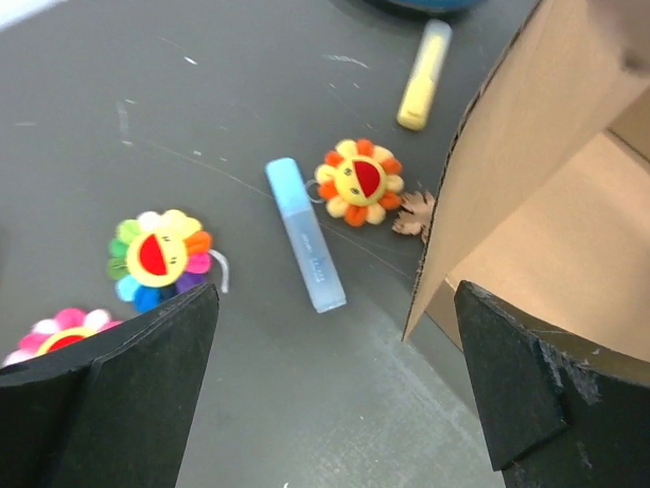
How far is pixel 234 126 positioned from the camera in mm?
335

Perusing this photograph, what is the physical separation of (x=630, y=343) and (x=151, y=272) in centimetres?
35.7

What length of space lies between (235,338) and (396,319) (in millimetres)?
114

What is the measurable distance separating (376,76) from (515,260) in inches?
7.75

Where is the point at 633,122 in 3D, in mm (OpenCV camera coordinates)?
(273, -108, 357)

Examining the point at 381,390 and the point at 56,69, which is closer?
the point at 381,390

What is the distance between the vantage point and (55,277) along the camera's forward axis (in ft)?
0.934

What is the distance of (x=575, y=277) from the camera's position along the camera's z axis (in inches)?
12.77

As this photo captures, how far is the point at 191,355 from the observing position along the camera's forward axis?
4.91 inches

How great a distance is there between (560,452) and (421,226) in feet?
0.815

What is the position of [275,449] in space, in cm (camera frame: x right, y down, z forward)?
(-3.2, 13.1, 26.6)

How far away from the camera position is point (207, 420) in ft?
0.875

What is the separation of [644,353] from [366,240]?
0.755 feet

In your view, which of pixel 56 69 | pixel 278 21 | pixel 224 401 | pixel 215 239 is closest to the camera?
pixel 224 401

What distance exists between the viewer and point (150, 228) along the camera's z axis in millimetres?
283

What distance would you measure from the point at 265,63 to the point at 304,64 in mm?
34

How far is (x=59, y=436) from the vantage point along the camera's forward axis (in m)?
0.067

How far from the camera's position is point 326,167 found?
1.030 ft

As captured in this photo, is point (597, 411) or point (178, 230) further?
point (178, 230)

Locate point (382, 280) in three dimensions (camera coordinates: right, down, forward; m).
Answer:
(0.043, 0.027, 0.307)

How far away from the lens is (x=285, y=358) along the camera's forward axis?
283 millimetres

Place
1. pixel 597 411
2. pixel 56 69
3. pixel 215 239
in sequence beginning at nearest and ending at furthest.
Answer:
pixel 597 411 < pixel 215 239 < pixel 56 69

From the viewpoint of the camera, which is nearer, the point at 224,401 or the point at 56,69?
the point at 224,401
